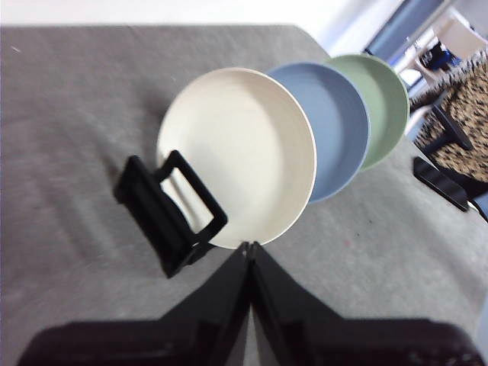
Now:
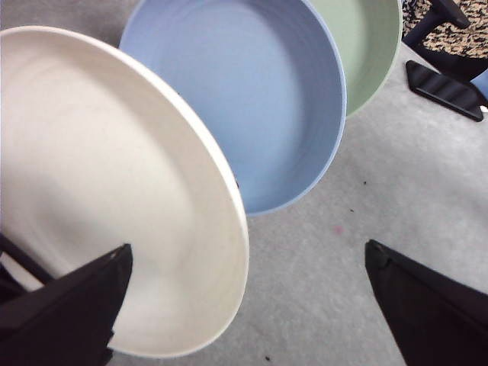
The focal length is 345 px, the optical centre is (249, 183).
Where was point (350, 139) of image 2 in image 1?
[364, 192]
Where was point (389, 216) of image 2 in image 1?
[384, 247]
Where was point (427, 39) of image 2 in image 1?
[438, 155]
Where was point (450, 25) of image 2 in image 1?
[459, 148]
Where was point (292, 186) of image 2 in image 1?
[327, 189]
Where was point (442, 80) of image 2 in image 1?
[439, 174]
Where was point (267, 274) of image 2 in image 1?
[296, 250]
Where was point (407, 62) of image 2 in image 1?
[415, 158]
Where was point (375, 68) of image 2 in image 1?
[388, 141]
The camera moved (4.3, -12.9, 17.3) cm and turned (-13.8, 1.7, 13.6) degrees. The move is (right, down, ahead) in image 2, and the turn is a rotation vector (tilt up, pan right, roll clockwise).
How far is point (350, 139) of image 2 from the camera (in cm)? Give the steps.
Same point in image 1: (364, 192)
Lens distortion: small
Without the rotation = (364, 192) rotated by (13.8, -1.7, -13.6) degrees = (345, 82)
Parallax in y = 82 - 139 = -57 px
Pixels from centre = 82 - 183 = -101 px
Depth = (focal length · move down - pixels from centre · move ahead) / parallax = (345 · (-12.9) - (-101) · 17.3) / (-57) = (-4450.5 - (-1747.3)) / (-57) = -2703.2 / (-57) = 47.4 cm
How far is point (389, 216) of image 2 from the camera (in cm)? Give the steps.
Same point in image 1: (384, 247)
Lens distortion: small
Without the rotation = (384, 247) rotated by (13.8, -1.7, -13.6) degrees = (373, 132)
Parallax in y = 132 - 216 = -84 px
Pixels from centre = 132 - 183 = -51 px
Depth = (focal length · move down - pixels from centre · move ahead) / parallax = (345 · (-12.9) - (-51) · 17.3) / (-84) = (-4450.5 - (-882.3)) / (-84) = -3568.2 / (-84) = 42.5 cm
